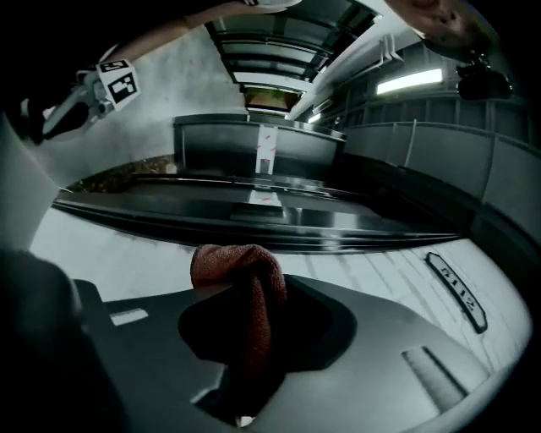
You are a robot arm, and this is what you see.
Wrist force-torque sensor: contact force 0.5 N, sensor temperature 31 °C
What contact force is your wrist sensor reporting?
0.5 N
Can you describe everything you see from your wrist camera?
A reddish-brown cloth hangs at the gripper in the foreground, in front of a pale surface and a long dark, shiny ledge. Beyond that is a narrow space with grey panels, a pale wall and bright strip lights overhead. A black-and-white square marker is visible at the upper left, and part of a person seems to show along the top edge.
Please verify whether the lens is less than 0.29 meters from the spot at (221, 207).
yes
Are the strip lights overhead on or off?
The strip lights are on.
Tell me how far into the scene the spot at (232, 143) sits, measured from the camera. [m]
1.642
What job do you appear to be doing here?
Probably wiping a surface with a cloth
